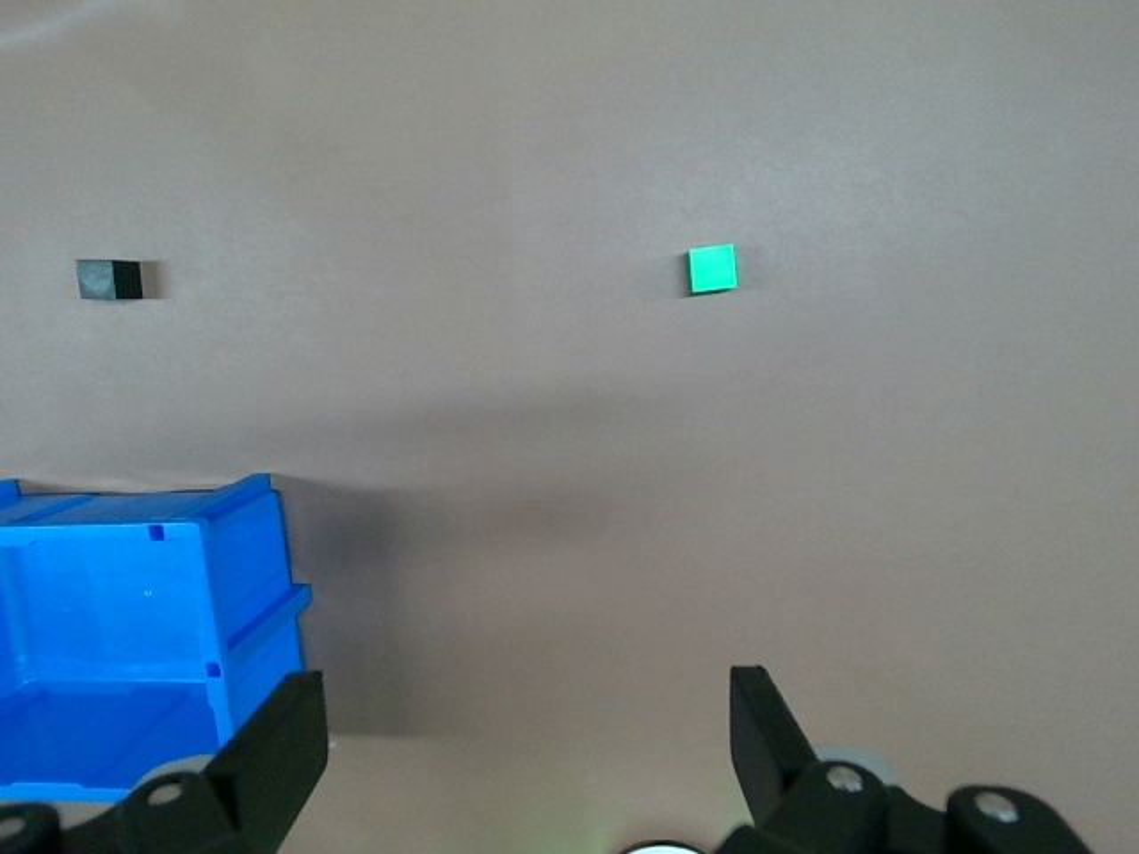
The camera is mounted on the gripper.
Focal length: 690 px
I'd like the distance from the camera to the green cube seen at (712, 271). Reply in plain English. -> The scene depth at the green cube seen at (712, 271) is 56.5 centimeters.
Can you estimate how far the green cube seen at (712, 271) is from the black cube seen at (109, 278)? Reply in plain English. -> The segment joining the black cube seen at (109, 278) and the green cube seen at (712, 271) has a length of 53.6 centimeters.
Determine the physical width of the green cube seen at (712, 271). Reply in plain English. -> The span of the green cube seen at (712, 271) from edge to edge is 3.7 centimeters.
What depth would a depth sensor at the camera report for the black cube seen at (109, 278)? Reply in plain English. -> The range from the camera to the black cube seen at (109, 278) is 61.7 centimeters.
